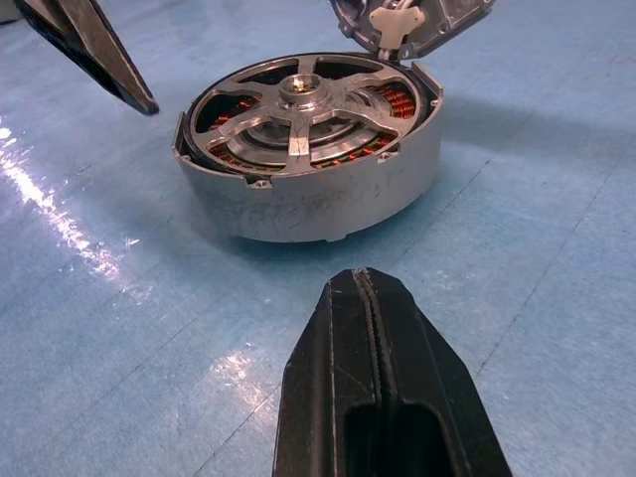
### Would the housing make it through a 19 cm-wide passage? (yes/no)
Yes.

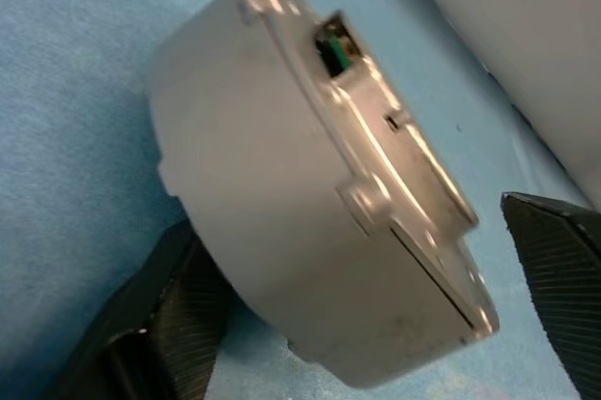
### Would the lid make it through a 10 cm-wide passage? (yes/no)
Yes.

